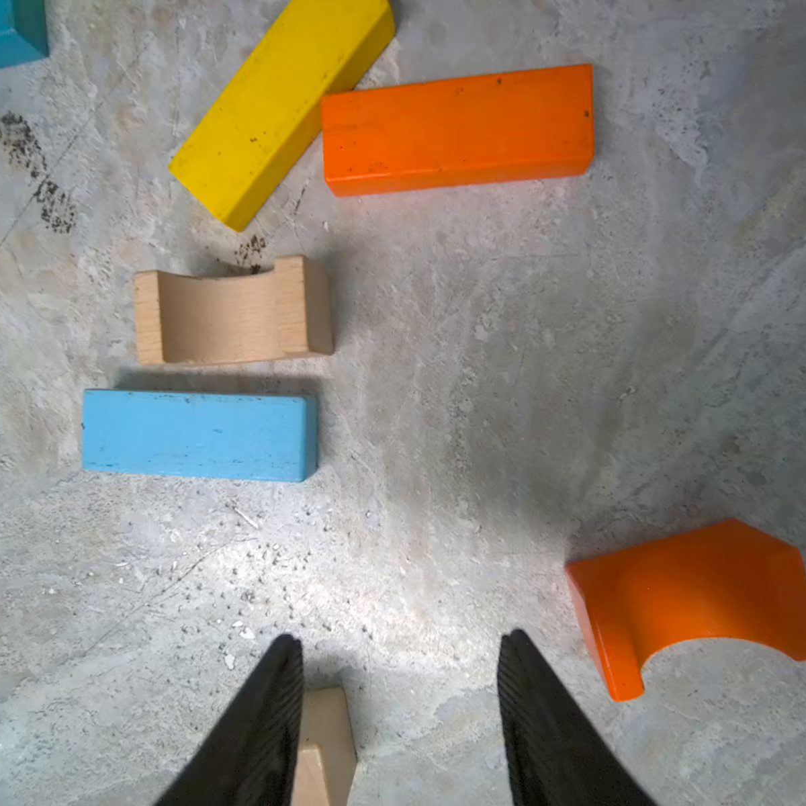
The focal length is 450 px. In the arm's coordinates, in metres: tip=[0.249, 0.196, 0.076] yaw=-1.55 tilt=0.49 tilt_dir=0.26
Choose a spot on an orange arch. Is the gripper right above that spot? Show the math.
Orange arch: at (721, 580)
Where the gripper would land: (411, 547)
Offset right in the picture ≈ 0.098 m
Offset up in the picture ≈ 0.000 m
Picture right, in the arm's axes = (cos(yaw), sin(yaw)) = (cos(-1.55), sin(-1.55)) = (0.021, -1.000)
Picture up, in the arm's axes = (-sin(yaw), cos(yaw)) = (1.000, 0.021)
Move = offset right × picture right + offset up × picture up = 0.098 × (0.021, -1.000) + 0.000 × (1.000, 0.021) = (0.002, -0.098) m
Goal = tip + move = (0.249, 0.196) + (0.002, -0.098) = (0.251, 0.098) m
Distance to move = √(0.002² + (-0.098)²) = 0.098 m
Lined up (within 0.02 m)? 0.098 ≥ 0.02, so no
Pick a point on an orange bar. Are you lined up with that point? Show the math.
Orange bar: at (506, 127)
Where the gripper would land: (411, 547)
Offset right in the picture ≈ 0.032 m
Offset up in the picture ≈ 0.135 m
Picture right, in the arm's axes = (cos(yaw), sin(yaw)) = (cos(-1.55), sin(-1.55)) = (0.021, -1.000)
Picture up, in the arm's axes = (-sin(yaw), cos(yaw)) = (1.000, 0.021)
Move = offset right × picture right + offset up × picture up = 0.032 × (0.021, -1.000) + 0.135 × (1.000, 0.021) = (0.136, -0.029) m
Goal = tip + move = (0.249, 0.196) + (0.136, -0.029) = (0.385, 0.167) m
Distance to move = √(0.136² + (-0.029)²) = 0.139 m
Lined up (within 0.02 m)? 0.139 ≥ 0.02, so no
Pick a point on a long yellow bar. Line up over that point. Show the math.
Long yellow bar: at (322, 43)
Where the gripper would land: (411, 547)
Offset right in the picture ≈ -0.031 m
Offset up in the picture ≈ 0.167 m
Picture right, in the arm's axes = (cos(yaw), sin(yaw)) = (cos(-1.55), sin(-1.55)) = (0.021, -1.000)
Picture up, in the arm's axes = (-sin(yaw), cos(yaw)) = (1.000, 0.021)
Move = offset right × picture right + offset up × picture up = -0.031 × (0.021, -1.000) + 0.167 × (1.000, 0.021) = (0.166, 0.035) m
Goal = tip + move = (0.249, 0.196) + (0.166, 0.035) = (0.415, 0.231) m
Distance to move = √(0.166² + 0.035²) = 0.170 m
Lined up before the move (within 0.02 m)? 0.170 ≥ 0.02, so no
